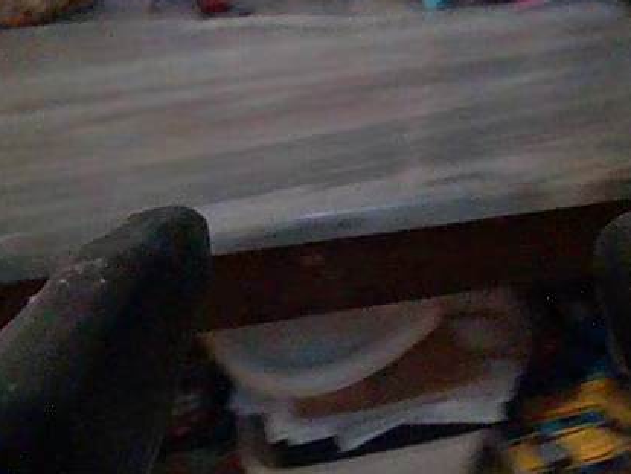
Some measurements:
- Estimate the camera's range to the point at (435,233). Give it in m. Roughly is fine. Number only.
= 0.32
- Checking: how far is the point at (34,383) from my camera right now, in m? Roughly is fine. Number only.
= 0.06
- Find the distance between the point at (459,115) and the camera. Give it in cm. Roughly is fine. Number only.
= 39
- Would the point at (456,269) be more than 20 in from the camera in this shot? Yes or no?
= No.
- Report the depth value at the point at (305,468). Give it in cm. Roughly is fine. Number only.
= 77
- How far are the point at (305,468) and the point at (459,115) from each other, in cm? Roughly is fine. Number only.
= 53
